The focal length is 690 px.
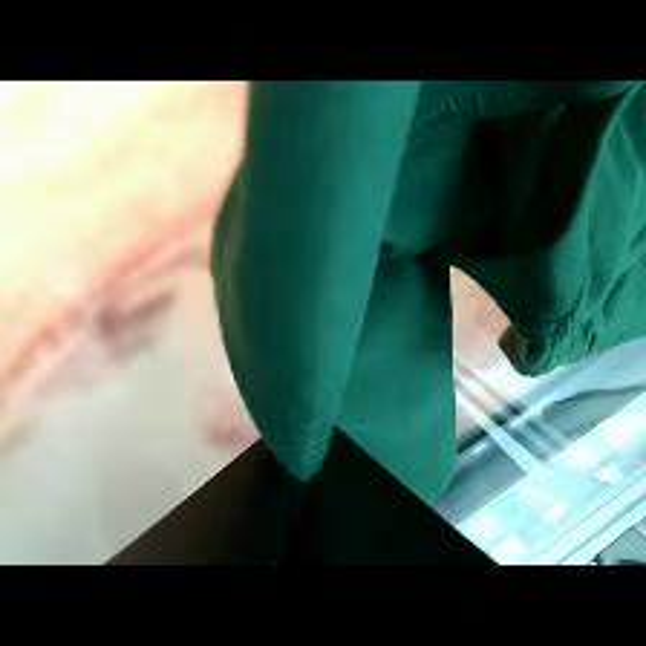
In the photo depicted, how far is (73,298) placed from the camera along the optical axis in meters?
0.227

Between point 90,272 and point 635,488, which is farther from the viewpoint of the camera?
point 635,488

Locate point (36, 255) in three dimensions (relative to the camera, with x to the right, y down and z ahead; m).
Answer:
(-0.082, -0.024, 0.214)

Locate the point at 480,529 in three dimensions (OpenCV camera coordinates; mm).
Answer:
(99, 108, 383)

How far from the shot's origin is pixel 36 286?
0.219 m

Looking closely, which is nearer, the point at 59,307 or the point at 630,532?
the point at 59,307

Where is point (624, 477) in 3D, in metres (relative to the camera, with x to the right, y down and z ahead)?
(0.207, 0.092, 0.443)

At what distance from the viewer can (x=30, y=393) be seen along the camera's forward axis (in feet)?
0.776

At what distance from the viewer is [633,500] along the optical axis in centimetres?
44.6

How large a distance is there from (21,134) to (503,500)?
0.990ft

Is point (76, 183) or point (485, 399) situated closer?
point (76, 183)

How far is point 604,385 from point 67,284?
0.991 feet

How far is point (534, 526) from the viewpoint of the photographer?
41.8 centimetres

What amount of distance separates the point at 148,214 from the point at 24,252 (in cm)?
4.0

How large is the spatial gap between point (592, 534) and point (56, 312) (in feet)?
1.197

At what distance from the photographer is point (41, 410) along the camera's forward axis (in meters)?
0.241

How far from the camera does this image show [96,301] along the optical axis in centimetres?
23.1

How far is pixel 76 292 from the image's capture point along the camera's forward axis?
22.6cm

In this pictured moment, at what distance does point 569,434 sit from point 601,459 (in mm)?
40

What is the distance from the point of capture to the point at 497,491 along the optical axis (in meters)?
0.374

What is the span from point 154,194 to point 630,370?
298mm
